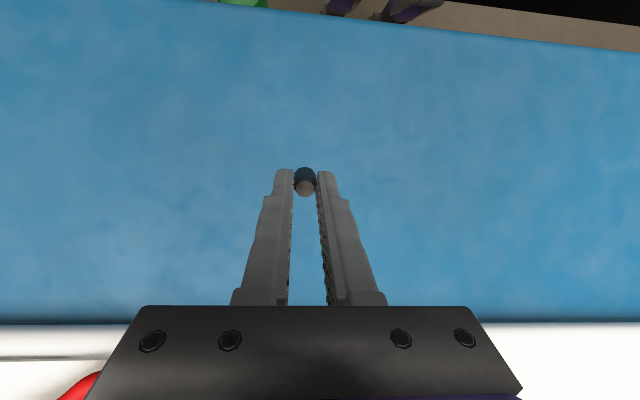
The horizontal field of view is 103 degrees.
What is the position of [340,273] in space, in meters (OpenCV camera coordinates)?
(0.007, 0.025, 0.087)

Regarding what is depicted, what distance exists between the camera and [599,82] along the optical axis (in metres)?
0.309

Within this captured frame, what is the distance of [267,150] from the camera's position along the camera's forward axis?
27.4cm

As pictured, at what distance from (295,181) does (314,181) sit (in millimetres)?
12

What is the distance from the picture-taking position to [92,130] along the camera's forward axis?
0.256 metres

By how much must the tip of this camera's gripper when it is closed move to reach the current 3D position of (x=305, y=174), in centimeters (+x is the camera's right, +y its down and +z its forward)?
(0.1, -0.4, -0.6)

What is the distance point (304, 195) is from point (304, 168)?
0.019m

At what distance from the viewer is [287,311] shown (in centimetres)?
6.0

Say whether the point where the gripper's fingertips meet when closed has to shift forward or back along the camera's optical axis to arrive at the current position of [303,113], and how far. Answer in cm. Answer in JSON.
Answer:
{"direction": "forward", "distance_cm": 10.8}

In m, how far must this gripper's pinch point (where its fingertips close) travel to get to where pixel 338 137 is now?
0.131

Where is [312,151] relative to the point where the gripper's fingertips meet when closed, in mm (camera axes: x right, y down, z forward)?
(2, -41, 111)

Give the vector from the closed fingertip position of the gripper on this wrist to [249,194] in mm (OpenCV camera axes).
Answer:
(-66, 6, 107)

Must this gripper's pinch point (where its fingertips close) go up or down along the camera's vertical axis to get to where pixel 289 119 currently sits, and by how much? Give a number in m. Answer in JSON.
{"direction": "up", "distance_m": 0.075}

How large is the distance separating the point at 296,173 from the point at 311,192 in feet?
0.057

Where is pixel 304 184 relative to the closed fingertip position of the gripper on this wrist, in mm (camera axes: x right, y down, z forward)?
(0, 3, -9)

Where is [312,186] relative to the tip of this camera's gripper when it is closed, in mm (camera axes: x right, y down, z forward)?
(5, 4, -8)

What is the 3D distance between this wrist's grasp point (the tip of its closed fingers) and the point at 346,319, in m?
0.117

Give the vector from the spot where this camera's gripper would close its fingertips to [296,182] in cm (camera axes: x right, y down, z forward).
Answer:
(-0.5, 0.1, -0.7)

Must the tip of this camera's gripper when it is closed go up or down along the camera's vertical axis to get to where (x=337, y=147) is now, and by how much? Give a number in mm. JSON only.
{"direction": "up", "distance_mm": 46}

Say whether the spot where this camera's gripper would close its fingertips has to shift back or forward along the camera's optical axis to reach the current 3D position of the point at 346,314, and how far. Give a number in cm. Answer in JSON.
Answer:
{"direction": "back", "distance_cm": 10.7}
